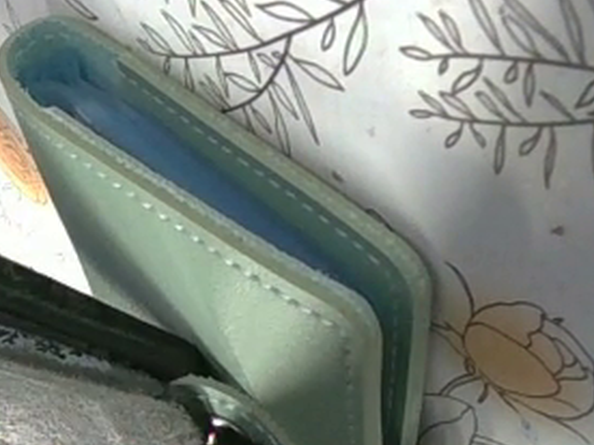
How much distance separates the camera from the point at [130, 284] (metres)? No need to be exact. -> 0.15 m
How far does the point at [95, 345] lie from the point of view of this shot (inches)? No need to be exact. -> 5 in
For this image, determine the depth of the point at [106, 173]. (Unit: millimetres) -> 134 mm
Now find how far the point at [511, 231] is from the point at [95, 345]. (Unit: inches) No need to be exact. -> 3 in
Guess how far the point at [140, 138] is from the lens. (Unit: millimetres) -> 137 mm
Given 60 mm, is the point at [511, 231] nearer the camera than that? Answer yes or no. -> No
